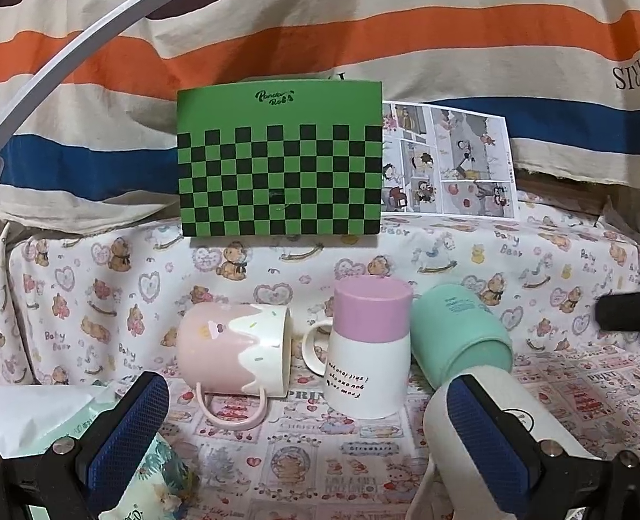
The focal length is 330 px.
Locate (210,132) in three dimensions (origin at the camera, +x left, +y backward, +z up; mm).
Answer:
(90, -251, 108)

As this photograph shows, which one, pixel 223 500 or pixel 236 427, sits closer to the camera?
pixel 223 500

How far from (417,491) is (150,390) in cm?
18.5

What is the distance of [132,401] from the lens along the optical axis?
0.08 m

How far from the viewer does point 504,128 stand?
40.7cm

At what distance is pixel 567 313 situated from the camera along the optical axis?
0.33 m

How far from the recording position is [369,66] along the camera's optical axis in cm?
38.6

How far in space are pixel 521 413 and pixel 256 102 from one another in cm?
28.5

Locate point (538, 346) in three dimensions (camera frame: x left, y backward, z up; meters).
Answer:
(-0.277, -0.341, -0.103)

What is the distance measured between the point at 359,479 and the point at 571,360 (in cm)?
32.1

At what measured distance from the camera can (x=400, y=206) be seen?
38.8 cm

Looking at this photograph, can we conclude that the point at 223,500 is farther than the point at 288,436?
No

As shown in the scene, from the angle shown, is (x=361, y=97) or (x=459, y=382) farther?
(x=361, y=97)

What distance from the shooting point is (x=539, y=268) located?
1.014ft

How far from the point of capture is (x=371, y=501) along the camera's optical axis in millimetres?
168

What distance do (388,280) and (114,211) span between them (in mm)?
305

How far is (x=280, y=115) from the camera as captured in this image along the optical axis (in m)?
0.25

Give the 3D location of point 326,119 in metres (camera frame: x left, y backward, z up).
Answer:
(-0.006, -0.252, 0.114)

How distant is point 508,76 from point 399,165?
0.23m

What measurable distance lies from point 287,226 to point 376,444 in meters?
0.19

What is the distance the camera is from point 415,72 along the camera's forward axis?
38.1 cm

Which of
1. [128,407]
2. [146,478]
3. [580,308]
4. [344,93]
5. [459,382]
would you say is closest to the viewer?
[128,407]

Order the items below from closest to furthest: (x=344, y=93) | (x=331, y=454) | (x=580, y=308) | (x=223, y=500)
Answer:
1. (x=223, y=500)
2. (x=331, y=454)
3. (x=344, y=93)
4. (x=580, y=308)
